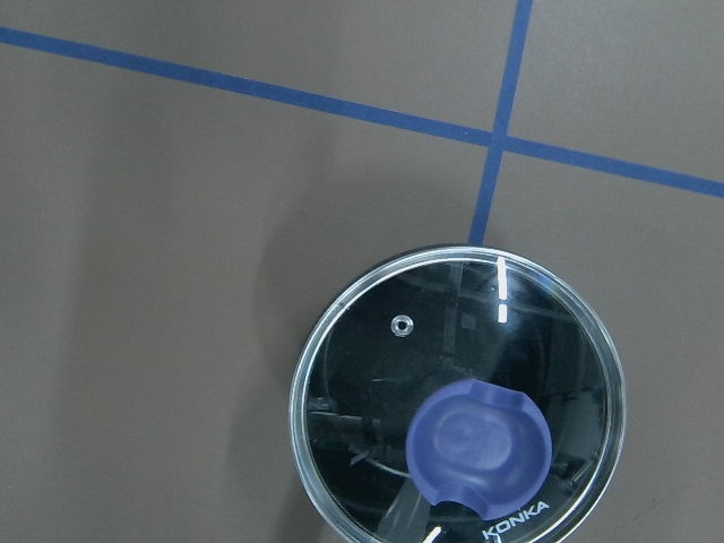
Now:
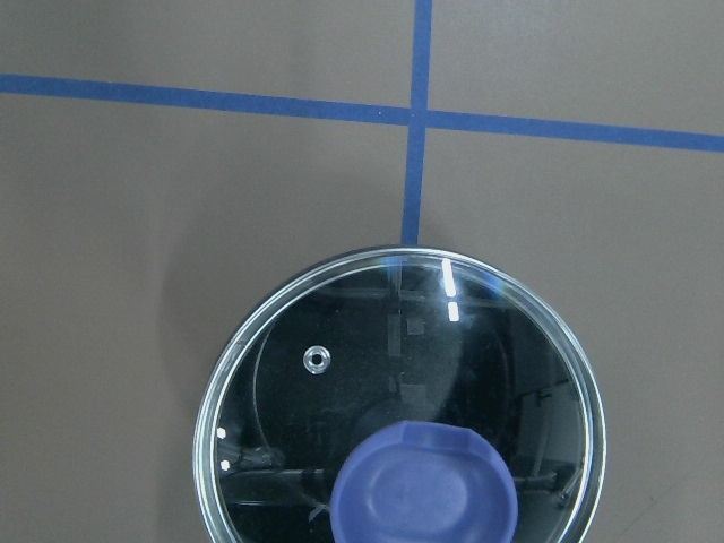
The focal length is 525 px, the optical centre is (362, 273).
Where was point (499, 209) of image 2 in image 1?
[556, 229]
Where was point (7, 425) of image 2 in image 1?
[119, 350]
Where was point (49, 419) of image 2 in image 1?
[154, 350]
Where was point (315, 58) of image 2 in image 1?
[418, 80]
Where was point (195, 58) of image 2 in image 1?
[318, 67]
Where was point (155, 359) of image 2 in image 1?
[248, 313]
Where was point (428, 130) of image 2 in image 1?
[504, 153]
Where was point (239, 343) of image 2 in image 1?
[340, 304]
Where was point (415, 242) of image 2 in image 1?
[480, 247]
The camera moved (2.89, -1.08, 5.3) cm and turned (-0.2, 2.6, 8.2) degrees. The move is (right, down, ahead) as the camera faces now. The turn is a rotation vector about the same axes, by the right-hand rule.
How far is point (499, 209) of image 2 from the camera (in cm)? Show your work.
Match in image 1: (556, 229)
Lens distortion: small
Corrected for the turn = (556, 229) rotated by (0.2, -2.6, -8.2) degrees = (521, 203)
Shift in x = 521 - 499 = 22 px
Pixels from centre = 521 - 362 = 159 px
Depth = (focal length · move right - pixels from centre · move ahead) / shift = (525 · 2.89 - 159 · 5.3) / 22 = (1517.25 - 842.7) / 22 = 674.55 / 22 = 30.7 cm
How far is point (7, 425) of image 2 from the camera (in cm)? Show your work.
Match in image 1: (119, 350)
Lens distortion: small
Corrected for the turn = (119, 350) rotated by (0.2, -2.6, -8.2) degrees = (103, 386)
Shift in x = 103 - 7 = 96 px
Pixels from centre = 103 - 362 = -259 px
Depth = (focal length · move right - pixels from centre · move ahead) / shift = (525 · 2.89 - (-259) · 5.3) / 96 = (1517.25 - (-1372.7)) / 96 = 2889.95 / 96 = 30.1 cm
